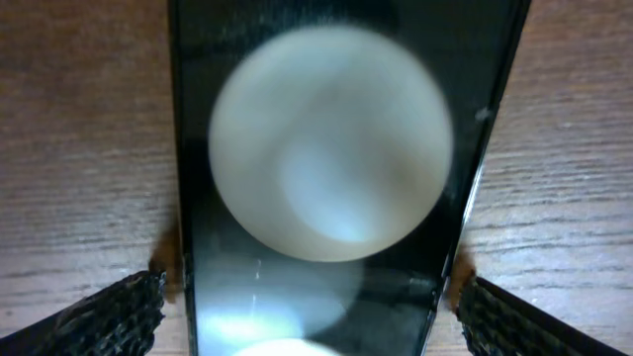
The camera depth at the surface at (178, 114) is 0.083 metres.
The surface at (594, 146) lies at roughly 0.088 metres from the camera.
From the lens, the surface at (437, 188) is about 0.088 metres away.
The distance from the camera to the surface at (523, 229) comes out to 0.097 metres.
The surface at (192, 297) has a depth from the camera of 0.103 metres.
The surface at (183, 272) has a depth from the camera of 0.100 metres.
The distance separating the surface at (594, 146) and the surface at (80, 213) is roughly 0.151 metres.
